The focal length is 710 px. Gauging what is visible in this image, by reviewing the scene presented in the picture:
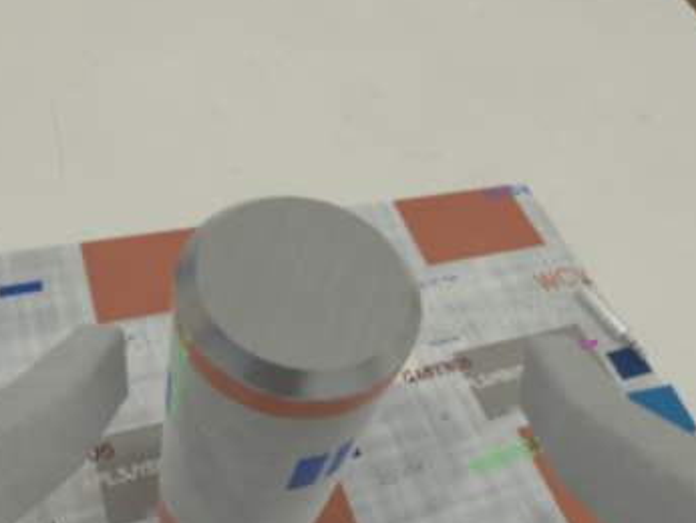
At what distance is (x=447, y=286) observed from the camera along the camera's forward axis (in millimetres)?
337

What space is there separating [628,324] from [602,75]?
216 mm

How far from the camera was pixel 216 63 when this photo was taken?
0.40 metres

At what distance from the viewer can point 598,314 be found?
34.2cm

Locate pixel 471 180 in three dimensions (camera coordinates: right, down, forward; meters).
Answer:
(0.068, -0.044, 0.392)

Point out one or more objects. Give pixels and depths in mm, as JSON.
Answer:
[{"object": "can", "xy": [274, 375], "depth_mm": 133}, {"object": "plug", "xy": [608, 318], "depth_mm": 338}]

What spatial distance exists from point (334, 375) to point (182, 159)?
24.0cm

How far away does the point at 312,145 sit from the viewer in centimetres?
38.0

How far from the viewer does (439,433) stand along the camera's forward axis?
28.6 cm

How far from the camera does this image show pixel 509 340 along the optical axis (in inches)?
12.78

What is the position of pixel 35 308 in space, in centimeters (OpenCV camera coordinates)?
(-12.3, 1.9, 27.9)

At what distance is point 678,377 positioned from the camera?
338 mm

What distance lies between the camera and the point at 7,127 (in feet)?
1.11
